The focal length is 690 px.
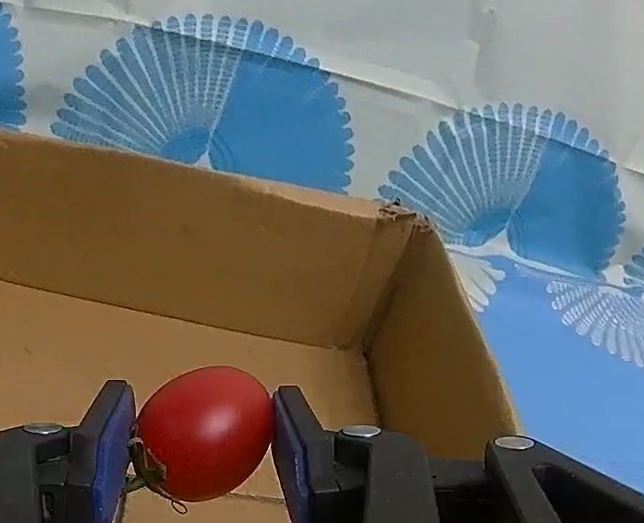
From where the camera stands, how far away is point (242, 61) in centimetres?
57.9

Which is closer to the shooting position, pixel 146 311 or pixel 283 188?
pixel 283 188

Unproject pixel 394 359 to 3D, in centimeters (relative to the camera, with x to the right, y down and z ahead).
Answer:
(4.2, 5.6, 39.2)

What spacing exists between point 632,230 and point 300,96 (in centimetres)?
37.5

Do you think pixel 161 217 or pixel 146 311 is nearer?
pixel 161 217

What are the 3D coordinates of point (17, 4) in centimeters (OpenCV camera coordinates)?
(-26.2, -22.9, 53.4)

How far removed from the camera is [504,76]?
2.033 feet

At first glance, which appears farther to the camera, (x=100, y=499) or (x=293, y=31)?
(x=293, y=31)

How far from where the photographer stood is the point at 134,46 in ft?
1.827

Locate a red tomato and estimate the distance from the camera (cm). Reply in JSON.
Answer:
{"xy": [205, 432], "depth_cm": 13.3}

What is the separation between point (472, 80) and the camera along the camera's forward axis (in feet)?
2.028

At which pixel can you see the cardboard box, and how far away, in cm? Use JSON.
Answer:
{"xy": [173, 209], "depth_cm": 38.2}

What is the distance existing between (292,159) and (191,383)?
19.40 inches

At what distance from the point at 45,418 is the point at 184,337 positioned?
108mm

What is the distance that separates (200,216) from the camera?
38.4 cm

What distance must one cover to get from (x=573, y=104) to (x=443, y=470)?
0.610m

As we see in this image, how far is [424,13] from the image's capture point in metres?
0.594

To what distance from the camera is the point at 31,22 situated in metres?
0.540

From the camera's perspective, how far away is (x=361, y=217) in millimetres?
389
